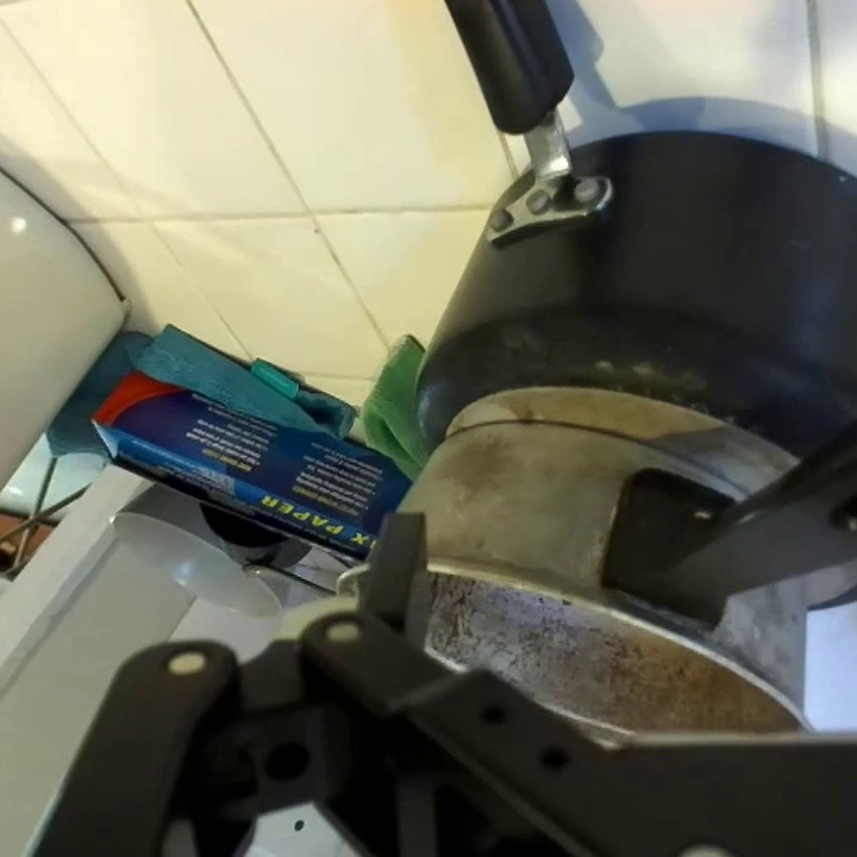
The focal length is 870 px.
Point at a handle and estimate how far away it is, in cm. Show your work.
Pixel: (510, 33)
Opposite edges: (474, 71), (559, 37)
Span in the image = sqrt((559 - 474)^2 + (71 - 37)^2) = 92 px
Actual span: about 2.7 cm
Distance = focal length * actual span / span in the image = 870 * 2.7 / 92 = 25.5 cm
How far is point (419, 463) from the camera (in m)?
0.472
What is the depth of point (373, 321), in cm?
45.0
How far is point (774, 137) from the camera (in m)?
0.278
